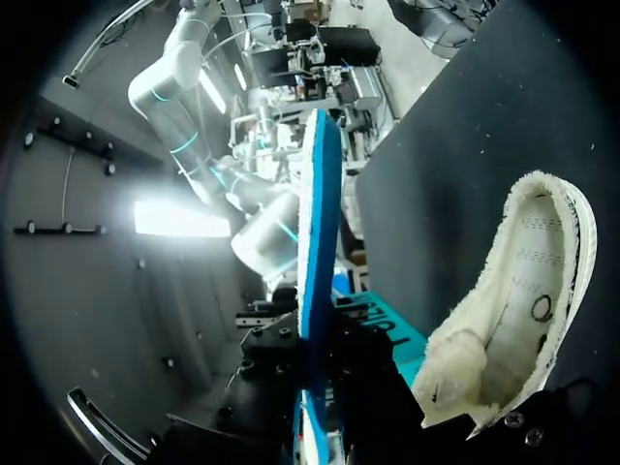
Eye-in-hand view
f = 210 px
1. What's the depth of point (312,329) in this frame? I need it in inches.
3.0 in
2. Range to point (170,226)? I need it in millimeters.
1888 mm
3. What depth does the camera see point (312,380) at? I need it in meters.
0.077 m
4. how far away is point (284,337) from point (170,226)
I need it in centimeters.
242.7 cm
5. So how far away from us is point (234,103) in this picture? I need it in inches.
170.2 in
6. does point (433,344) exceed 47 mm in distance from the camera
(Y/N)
Y
